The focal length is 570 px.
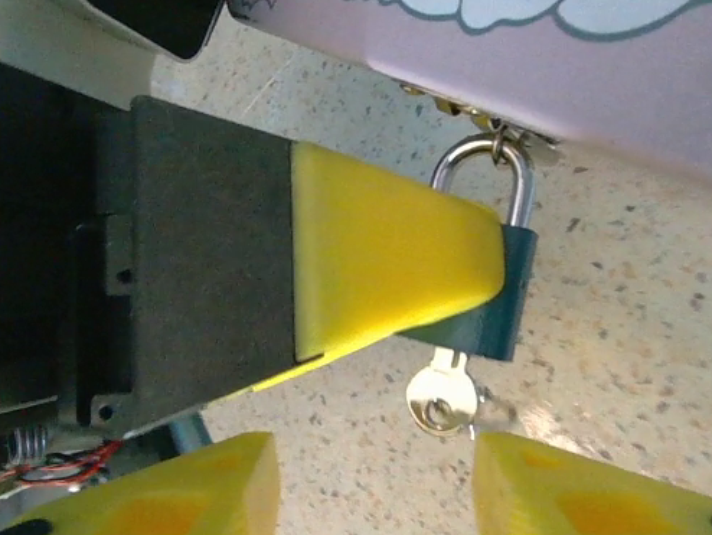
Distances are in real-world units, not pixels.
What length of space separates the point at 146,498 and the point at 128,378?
37 millimetres

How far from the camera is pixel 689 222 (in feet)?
0.407

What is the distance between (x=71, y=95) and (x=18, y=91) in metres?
0.011

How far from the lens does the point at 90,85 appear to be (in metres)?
0.131

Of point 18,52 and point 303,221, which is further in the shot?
point 18,52

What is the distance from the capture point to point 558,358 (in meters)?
0.146

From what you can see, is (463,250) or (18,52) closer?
(463,250)

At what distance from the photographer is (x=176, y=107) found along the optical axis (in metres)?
0.095

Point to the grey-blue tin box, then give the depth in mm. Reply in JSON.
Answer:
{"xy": [653, 58], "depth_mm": 59}

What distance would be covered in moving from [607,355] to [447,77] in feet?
0.283

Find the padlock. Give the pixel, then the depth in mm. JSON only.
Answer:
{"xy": [506, 300], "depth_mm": 98}

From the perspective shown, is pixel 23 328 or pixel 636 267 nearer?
pixel 23 328

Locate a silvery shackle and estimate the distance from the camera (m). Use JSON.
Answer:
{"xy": [523, 195], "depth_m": 0.100}

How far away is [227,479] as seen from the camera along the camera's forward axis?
7.5 centimetres

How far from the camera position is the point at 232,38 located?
0.311 m

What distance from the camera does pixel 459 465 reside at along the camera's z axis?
0.168 meters

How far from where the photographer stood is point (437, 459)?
17.5 cm

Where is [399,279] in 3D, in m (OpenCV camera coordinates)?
(0.007, 0.002, 0.090)

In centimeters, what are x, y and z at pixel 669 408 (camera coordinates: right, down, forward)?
(7.0, 3.2, 12.5)

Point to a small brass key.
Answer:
[441,401]
